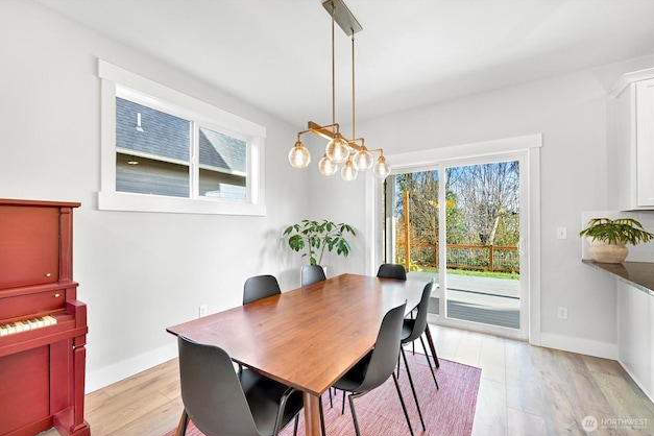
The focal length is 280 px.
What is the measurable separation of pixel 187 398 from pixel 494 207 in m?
3.27

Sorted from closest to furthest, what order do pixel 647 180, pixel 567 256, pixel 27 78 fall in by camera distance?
1. pixel 27 78
2. pixel 647 180
3. pixel 567 256

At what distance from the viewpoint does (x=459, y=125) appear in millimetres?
3217

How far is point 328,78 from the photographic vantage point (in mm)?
2776

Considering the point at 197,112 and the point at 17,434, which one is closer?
the point at 17,434

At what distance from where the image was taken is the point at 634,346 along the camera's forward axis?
2138 mm

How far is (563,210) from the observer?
270 centimetres

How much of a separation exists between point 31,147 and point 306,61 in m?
2.06

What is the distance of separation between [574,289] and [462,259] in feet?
3.26

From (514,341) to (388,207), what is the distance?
6.68ft

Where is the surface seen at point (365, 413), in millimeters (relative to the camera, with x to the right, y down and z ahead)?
(251, 1264, 1811)

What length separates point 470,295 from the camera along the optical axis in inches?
129

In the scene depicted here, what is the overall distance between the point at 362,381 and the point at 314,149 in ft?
11.4

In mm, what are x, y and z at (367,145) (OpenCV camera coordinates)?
(563, -996, 3880)

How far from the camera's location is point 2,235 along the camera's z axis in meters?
1.46

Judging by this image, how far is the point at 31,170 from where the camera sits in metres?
1.81

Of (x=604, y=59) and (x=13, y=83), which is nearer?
(x=13, y=83)

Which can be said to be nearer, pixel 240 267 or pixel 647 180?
pixel 647 180

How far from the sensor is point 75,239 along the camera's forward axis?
1976mm

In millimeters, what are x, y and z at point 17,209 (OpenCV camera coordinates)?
(-1658, -47, 1499)

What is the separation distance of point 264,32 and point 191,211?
167 centimetres

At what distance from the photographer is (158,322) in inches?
96.6

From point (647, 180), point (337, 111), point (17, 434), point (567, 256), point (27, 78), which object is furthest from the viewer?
point (337, 111)
